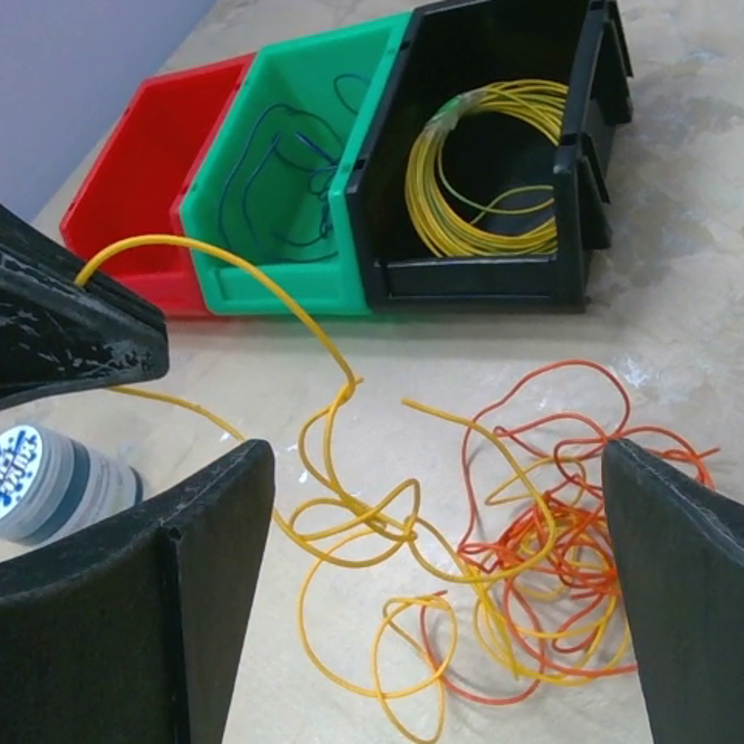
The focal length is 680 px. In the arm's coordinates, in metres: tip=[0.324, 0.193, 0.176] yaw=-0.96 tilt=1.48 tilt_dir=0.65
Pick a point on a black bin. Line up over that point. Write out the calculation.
Black bin: pixel (478, 42)
Where the gripper would land: (605, 615)
Error right in the picture ~ -0.015 m
Error up in the picture ~ 0.315 m
Picture right, in the arm's axes = (cos(yaw), sin(yaw)) = (cos(-0.96), sin(-0.96)) = (0.574, -0.819)
Picture up, in the arm's axes = (-sin(yaw), cos(yaw)) = (0.819, 0.574)
Move = error right * picture right + error up * picture up = -0.015 * (0.574, -0.819) + 0.315 * (0.819, 0.574) = (0.249, 0.193) m
Goal = tip + move = (0.324, 0.193) + (0.249, 0.193) = (0.573, 0.386) m
Distance to move = sqrt(0.249**2 + 0.193**2) = 0.315 m
Already lined up (within 0.02 m)? 0.315 >= 0.02, so no
